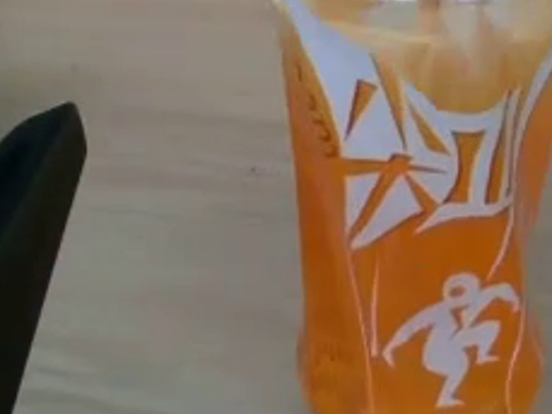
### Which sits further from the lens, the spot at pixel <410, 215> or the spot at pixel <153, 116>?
the spot at pixel <153, 116>

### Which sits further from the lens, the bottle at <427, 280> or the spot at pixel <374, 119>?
the bottle at <427, 280>

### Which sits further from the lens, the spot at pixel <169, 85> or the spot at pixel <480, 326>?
the spot at pixel <169, 85>

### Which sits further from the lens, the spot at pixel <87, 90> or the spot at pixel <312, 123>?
the spot at pixel <87, 90>

